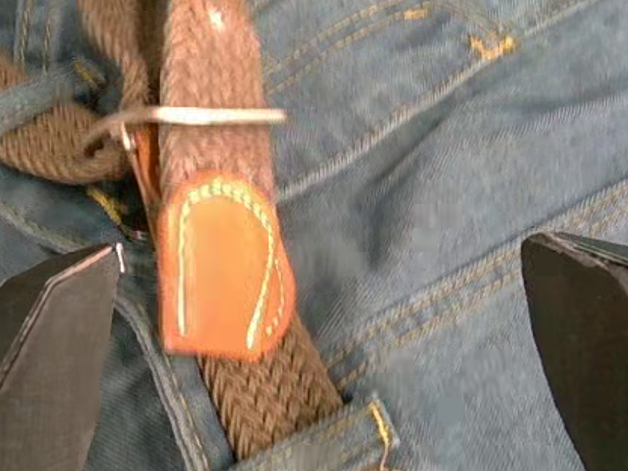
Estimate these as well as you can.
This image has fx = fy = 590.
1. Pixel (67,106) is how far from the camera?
17.2 cm
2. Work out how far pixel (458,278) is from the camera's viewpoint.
18.1 cm
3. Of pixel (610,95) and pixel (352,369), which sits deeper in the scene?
Pixel (610,95)
